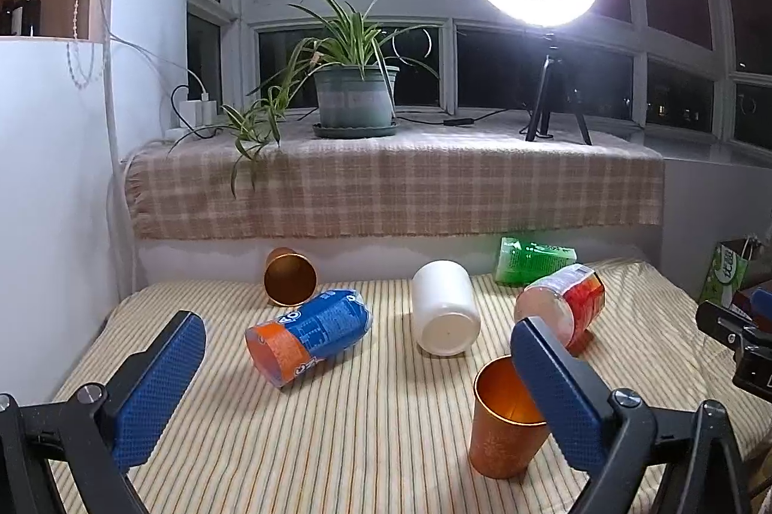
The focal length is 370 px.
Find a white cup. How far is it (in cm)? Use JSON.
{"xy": [444, 305], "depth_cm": 34.8}
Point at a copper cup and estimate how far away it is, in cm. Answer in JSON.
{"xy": [288, 272], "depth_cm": 48.7}
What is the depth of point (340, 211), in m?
0.523
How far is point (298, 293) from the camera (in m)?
0.486
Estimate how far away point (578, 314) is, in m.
0.312
